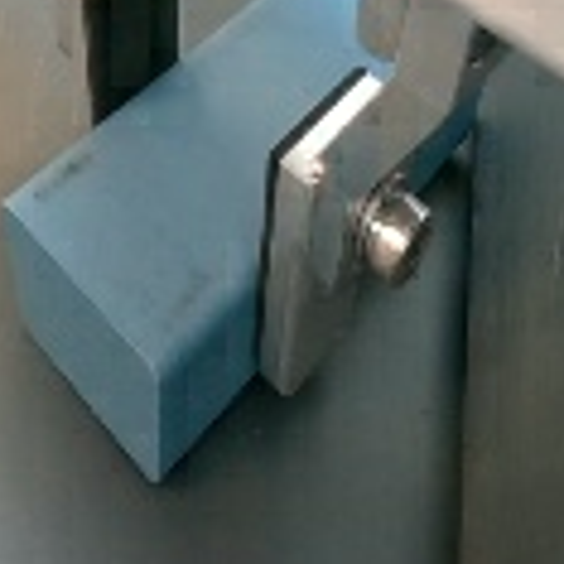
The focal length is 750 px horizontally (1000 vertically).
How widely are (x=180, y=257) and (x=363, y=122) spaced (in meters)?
0.04

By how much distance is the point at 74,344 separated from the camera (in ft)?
0.44

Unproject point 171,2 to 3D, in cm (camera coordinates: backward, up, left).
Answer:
(-15.4, 4.2, 2.3)

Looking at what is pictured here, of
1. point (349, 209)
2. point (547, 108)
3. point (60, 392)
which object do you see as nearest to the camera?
point (349, 209)

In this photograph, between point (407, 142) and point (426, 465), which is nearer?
point (407, 142)

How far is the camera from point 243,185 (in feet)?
0.46

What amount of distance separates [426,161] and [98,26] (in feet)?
0.24

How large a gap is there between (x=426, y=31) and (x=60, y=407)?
79 millimetres

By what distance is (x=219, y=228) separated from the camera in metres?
0.14

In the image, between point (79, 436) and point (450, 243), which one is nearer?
point (79, 436)

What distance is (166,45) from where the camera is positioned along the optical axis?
0.16 meters

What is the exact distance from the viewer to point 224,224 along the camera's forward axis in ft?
0.45

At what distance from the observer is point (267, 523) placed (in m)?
0.13

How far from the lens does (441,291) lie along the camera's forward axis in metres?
0.17

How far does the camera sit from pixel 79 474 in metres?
0.13

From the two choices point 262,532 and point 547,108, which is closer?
point 262,532

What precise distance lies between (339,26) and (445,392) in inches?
2.48

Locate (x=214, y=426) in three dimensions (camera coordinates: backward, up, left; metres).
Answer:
(-0.140, -0.020, 0.013)

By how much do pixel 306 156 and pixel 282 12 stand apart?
6.2cm

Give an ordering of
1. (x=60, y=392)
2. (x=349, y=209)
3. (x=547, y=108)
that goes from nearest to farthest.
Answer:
(x=349, y=209), (x=60, y=392), (x=547, y=108)

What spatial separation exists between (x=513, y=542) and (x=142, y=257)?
2.76 inches

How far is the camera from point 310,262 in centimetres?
12.4

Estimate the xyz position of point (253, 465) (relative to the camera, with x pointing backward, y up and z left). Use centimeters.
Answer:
(-13.8, -2.5, 0.5)
